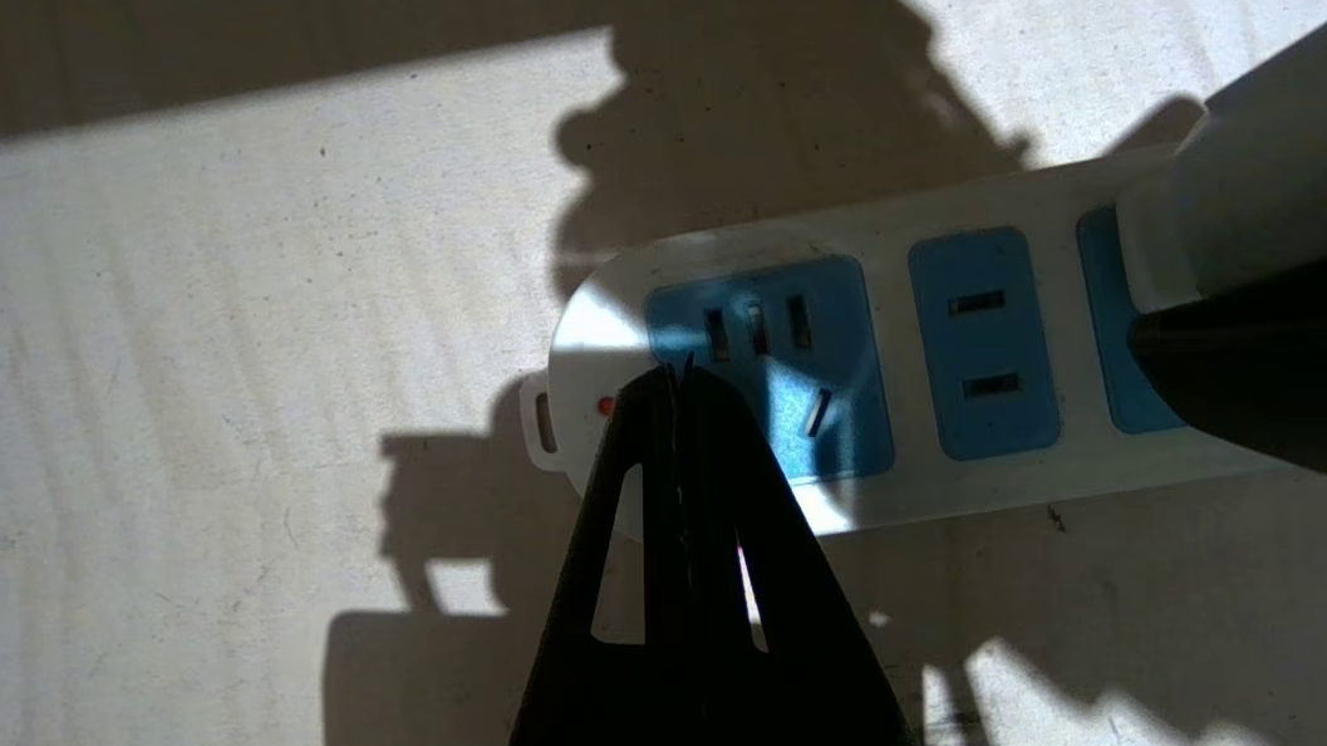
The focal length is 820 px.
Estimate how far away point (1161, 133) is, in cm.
16.5
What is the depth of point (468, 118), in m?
0.17
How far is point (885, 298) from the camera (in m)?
0.12
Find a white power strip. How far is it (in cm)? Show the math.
Position in the image: (1097, 461)
Opposite edges: (857, 205), (915, 519)
Apparent size = sqrt((915 - 857)^2 + (519 - 205)^2) = 319 px
Real size ≈ 4.9 cm
Depth = focal length * real size / apparent size = 820 * 4.9 / 319 = 12.6 cm
